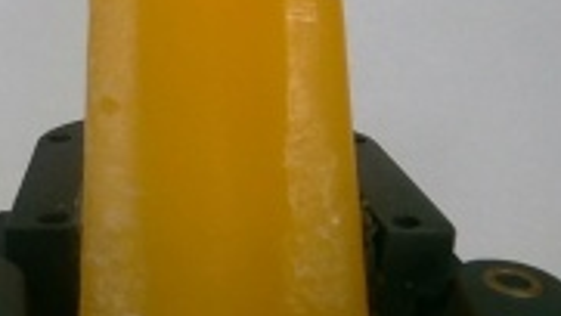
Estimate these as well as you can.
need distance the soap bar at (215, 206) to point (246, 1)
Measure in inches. 1.1 in or so.
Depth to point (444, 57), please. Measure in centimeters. Depth: 26.5 cm.
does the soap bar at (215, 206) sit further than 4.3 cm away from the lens Yep.
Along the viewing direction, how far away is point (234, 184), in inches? 3.1 in from the camera.
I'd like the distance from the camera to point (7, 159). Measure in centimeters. Looks like 21.8 cm.
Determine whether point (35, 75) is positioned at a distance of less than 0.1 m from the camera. Nope.
